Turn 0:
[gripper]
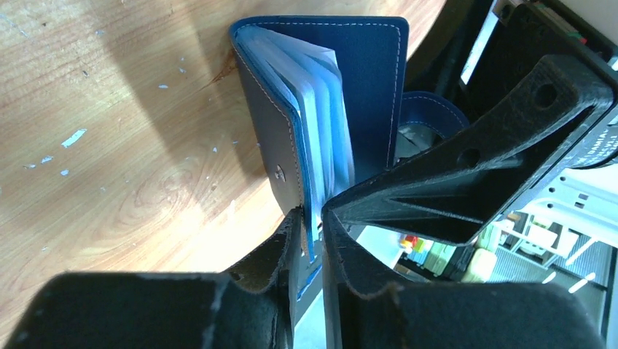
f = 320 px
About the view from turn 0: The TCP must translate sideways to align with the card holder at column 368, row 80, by 25 millimetres to the right.
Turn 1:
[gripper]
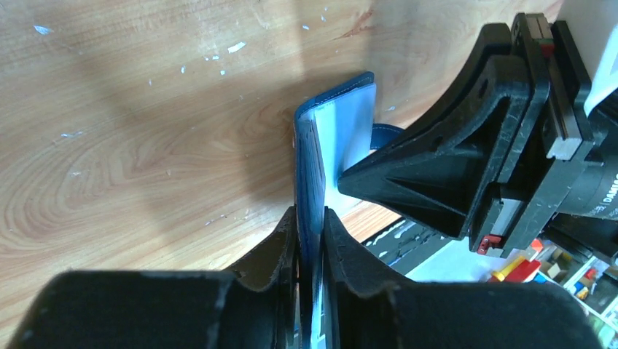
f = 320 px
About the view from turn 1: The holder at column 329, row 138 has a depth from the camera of 186 millimetres.
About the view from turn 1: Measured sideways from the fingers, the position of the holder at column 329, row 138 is 10 millimetres to the right.
